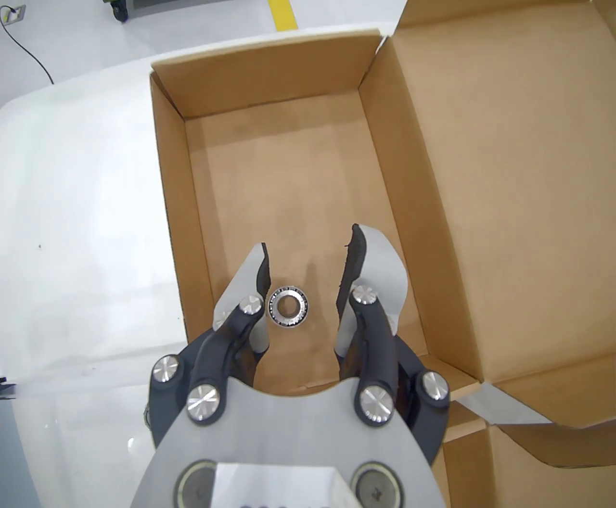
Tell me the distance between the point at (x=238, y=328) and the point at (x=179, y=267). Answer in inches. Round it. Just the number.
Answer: 4
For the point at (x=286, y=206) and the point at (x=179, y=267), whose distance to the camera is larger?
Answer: point at (x=286, y=206)
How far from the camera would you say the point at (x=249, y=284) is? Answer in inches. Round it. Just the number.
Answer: 4
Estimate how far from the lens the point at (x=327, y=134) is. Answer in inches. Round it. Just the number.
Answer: 10
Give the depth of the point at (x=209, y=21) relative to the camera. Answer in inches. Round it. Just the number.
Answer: 39
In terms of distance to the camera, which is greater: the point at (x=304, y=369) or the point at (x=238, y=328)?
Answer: point at (x=304, y=369)
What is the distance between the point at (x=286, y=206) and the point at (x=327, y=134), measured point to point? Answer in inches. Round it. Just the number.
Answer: 4
